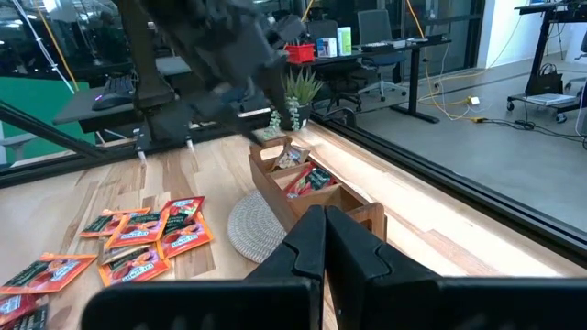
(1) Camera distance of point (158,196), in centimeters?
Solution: Roughly 49.7 centimeters from the viewpoint.
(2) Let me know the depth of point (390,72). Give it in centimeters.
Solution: 436.1 centimeters from the camera.
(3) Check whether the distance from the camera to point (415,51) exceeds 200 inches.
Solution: No.
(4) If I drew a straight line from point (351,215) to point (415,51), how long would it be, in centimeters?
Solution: Straight line: 316.5 centimeters.
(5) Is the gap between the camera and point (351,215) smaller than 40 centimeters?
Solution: Yes.
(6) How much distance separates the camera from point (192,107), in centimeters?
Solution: That's 28.7 centimeters.
